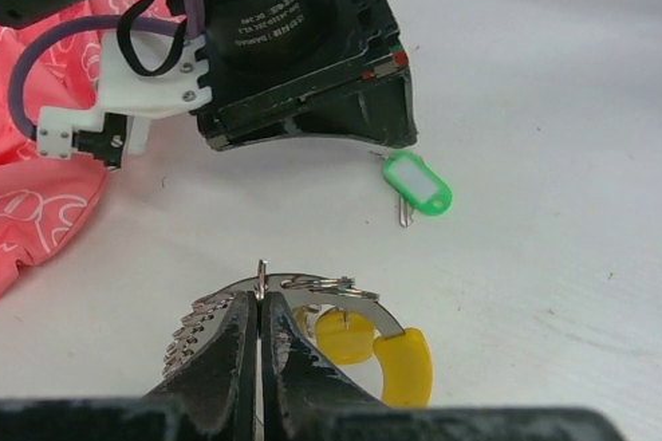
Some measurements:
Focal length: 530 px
**Question:** In camera depth, does carrying the yellow key @ <345, 335> to the green-tagged key @ <410, 176> take it farther from the lens or closer to the lens?
**Answer:** farther

**Question:** What depth direction, closer to the camera or farther from it, takes the green-tagged key @ <410, 176> to the yellow-tagged key @ <404, 353>?
**Answer:** closer

**Question:** If the green-tagged key @ <410, 176> were slid to the yellow key @ <345, 335>, which way would it move in the image, down or up?
**Answer:** down

